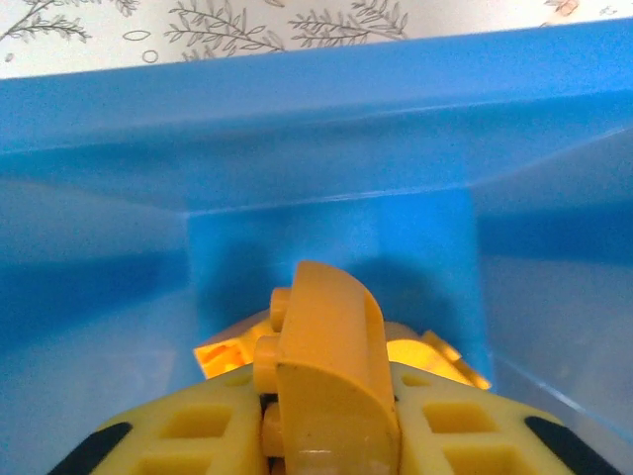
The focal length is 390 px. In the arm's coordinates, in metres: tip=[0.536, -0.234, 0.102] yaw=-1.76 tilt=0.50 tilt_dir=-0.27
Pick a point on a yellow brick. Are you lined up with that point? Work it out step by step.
Yellow brick: at (326, 341)
Spot straight below the gripper: (327, 379)
Gap right in the picture ≈ -0.001 m
Gap up in the picture ≈ 0.016 m
Picture right, in the arm's axes = (cos(yaw), sin(yaw)) = (cos(-1.76), sin(-1.76)) = (-0.188, -0.982)
Picture up, in the arm's axes = (-sin(yaw), cos(yaw)) = (0.982, -0.188)
Move = gap right * picture right + gap up * picture up = -0.001 * (-0.188, -0.982) + 0.016 * (0.982, -0.188) = (0.016, -0.002) m
Target = tip + move = (0.536, -0.234) + (0.016, -0.002) = (0.552, -0.236) m
Length of the move = sqrt(0.016^2 + (-0.002)^2) = 0.016 m
Lined up (within 0.02 m)? 0.016 < 0.02, so yes
